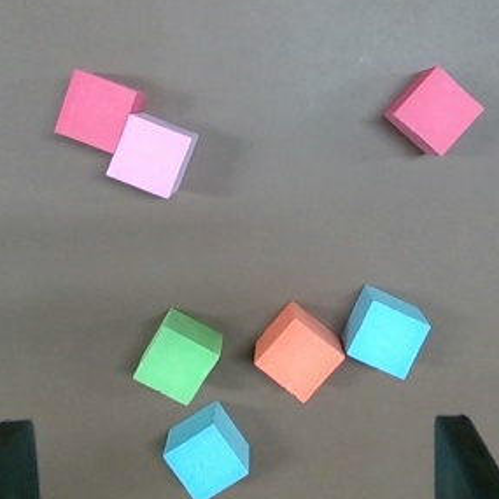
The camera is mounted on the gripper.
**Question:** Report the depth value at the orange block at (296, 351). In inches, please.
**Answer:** That's 24.9 in.

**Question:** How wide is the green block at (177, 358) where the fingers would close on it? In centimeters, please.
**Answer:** Just about 6.0 cm.

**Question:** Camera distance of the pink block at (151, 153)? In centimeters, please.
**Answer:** I'd estimate 59.9 cm.

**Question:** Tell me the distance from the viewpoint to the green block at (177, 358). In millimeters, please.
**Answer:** Close to 629 mm.

